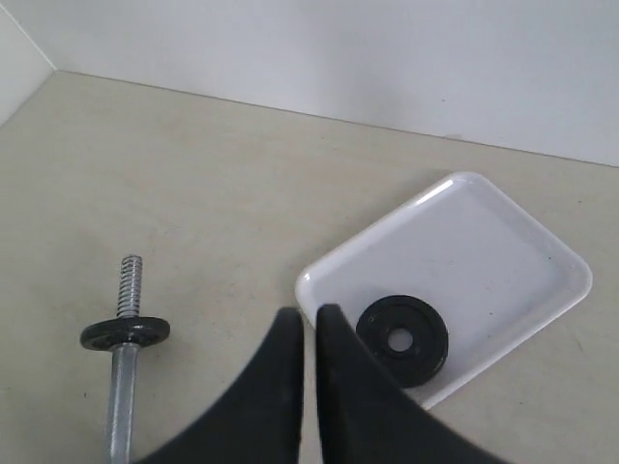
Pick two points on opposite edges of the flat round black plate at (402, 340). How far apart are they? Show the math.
Physical size ≈ 9.3 cm
Edges: (377, 302), (438, 370)
Apparent size = sqrt((438 - 377)^2 + (370 - 302)^2) = 91 px
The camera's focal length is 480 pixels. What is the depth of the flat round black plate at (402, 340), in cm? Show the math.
Distance from the camera = focal length * physical size / apparent size = 480 * 9.3 / 91 = 49.1 cm
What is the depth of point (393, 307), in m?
0.51
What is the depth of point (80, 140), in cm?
85.2
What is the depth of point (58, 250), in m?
0.71
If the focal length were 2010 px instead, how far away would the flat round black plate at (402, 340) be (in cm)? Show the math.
Distance from the camera = focal length * physical size / apparent size = 2010 * 9.3 / 91 = 205.4 cm
